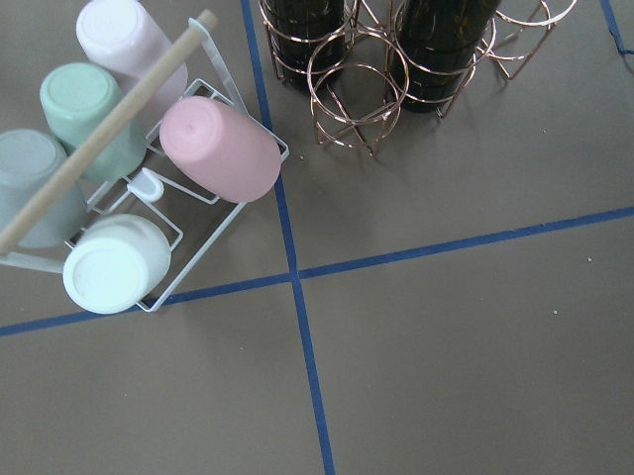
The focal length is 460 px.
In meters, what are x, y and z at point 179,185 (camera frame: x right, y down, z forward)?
(-0.136, -0.054, 0.456)

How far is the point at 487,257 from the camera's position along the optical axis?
18.63 inches

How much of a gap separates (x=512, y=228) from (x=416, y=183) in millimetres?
110

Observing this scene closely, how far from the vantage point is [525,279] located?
0.474m

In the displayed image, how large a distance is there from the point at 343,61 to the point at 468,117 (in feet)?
0.473

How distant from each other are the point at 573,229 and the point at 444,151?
0.517ft

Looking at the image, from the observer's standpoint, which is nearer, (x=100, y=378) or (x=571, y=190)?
(x=100, y=378)

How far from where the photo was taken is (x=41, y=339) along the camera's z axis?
1.422 feet

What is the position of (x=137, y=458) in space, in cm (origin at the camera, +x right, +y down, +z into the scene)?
(-16.8, 20.4, 42.8)

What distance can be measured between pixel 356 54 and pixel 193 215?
239 mm

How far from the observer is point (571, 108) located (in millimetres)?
498

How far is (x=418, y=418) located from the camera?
0.451 meters

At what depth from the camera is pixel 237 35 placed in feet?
1.579

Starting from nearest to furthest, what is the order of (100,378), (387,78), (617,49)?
(100,378) → (387,78) → (617,49)

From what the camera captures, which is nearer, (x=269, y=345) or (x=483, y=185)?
(x=269, y=345)

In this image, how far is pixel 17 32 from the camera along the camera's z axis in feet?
1.528

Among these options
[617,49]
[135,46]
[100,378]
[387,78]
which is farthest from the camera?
[617,49]

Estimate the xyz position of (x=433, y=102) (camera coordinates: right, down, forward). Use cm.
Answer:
(11.4, -13.5, 45.2)

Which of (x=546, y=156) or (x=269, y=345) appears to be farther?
(x=546, y=156)

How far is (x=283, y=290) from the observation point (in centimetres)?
45.5

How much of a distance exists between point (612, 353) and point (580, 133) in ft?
0.769

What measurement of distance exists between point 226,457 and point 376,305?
0.667 ft

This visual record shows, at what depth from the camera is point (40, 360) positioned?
431 millimetres
